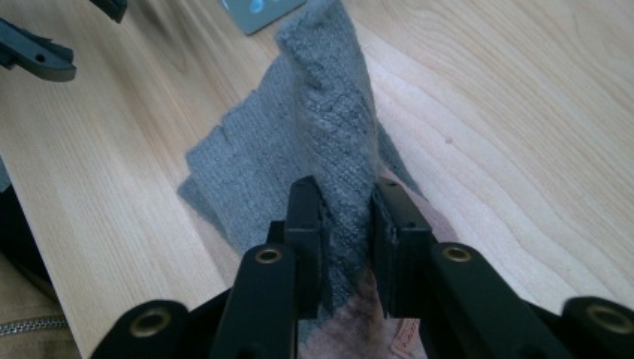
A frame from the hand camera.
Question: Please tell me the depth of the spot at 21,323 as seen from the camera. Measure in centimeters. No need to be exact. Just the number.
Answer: 20

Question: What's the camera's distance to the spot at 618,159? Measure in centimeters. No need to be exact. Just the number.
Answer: 18

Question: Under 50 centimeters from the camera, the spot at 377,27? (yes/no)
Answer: Yes.

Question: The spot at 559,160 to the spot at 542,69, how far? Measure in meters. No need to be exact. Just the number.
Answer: 0.06

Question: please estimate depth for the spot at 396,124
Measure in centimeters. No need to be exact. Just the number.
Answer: 20

